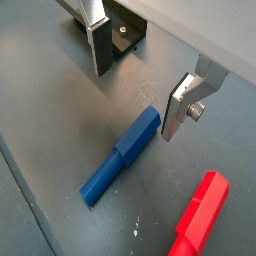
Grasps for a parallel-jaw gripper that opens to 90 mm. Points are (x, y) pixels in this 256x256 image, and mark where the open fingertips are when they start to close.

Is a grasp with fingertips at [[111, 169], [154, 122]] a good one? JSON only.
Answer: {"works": false, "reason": "too_narrow"}

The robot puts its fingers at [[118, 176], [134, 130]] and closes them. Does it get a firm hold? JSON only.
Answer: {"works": false, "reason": "too_narrow"}

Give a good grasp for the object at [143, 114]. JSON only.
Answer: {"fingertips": [[110, 141], [138, 175]]}

